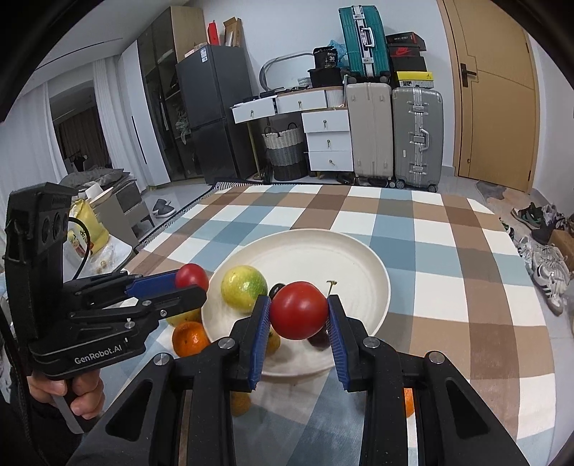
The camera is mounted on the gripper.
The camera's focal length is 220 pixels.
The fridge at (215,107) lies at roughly 1.60 meters from the camera.
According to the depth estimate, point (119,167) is 2.35 meters from the camera.
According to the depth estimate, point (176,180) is 2.61 meters from the camera.
